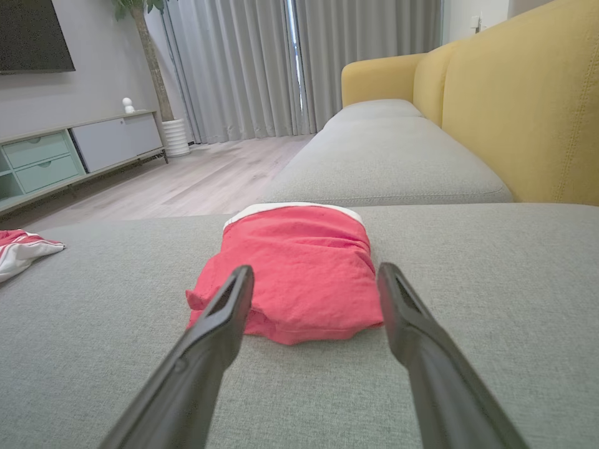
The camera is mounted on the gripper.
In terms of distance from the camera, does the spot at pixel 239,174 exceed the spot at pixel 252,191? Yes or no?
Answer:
yes
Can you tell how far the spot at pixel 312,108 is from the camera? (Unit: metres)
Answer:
3.66
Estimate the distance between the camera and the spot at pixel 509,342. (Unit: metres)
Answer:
0.20
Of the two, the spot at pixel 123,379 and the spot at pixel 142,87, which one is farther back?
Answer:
spot at pixel 142,87
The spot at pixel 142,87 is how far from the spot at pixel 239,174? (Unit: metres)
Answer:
1.80
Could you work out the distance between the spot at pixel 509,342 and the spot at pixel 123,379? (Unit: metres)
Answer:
0.28
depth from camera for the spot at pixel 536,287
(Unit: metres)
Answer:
0.25
